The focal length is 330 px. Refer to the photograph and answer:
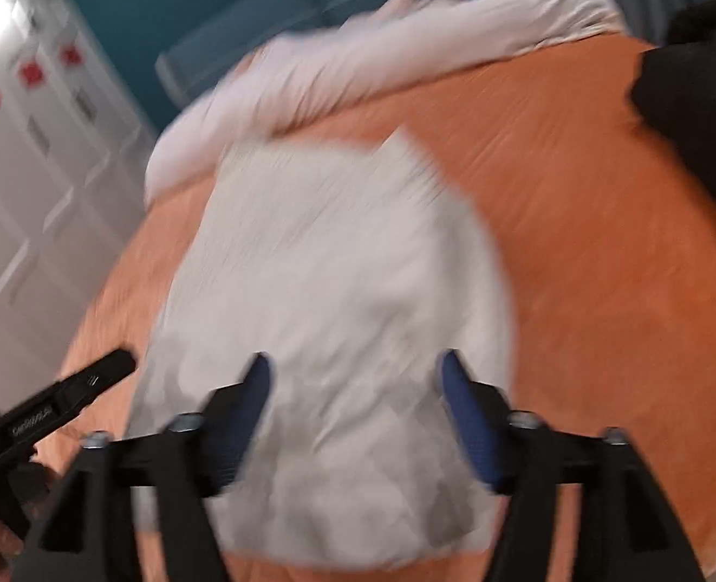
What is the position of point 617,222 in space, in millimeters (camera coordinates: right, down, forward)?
(258, -62, 252)

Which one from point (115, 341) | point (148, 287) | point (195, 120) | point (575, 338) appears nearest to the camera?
point (575, 338)

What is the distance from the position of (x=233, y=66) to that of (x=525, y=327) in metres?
1.87

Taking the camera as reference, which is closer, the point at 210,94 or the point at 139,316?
the point at 139,316

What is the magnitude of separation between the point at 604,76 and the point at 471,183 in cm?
46.6

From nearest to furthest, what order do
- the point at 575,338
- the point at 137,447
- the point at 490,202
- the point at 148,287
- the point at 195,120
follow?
the point at 137,447 < the point at 575,338 < the point at 490,202 < the point at 148,287 < the point at 195,120

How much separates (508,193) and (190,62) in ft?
6.28

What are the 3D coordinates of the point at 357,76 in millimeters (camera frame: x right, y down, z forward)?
(-1, -545, 728)

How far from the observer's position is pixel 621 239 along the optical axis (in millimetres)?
240

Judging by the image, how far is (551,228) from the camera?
0.947ft

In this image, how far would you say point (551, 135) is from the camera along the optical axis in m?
0.38

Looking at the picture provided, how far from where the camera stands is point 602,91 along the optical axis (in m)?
0.40

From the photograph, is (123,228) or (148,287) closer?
(148,287)

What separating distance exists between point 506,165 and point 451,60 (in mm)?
505

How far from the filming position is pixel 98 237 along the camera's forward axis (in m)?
1.33

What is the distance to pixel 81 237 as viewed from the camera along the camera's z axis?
1221 millimetres

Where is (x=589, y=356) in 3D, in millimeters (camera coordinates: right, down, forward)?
(171, 52, 201)

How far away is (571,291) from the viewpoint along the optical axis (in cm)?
24.1

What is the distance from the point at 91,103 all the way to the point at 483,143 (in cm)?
217.5

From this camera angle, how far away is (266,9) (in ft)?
4.01

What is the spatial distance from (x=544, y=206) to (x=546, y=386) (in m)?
0.20

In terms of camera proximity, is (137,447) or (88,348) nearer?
(137,447)

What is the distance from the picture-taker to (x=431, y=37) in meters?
0.64
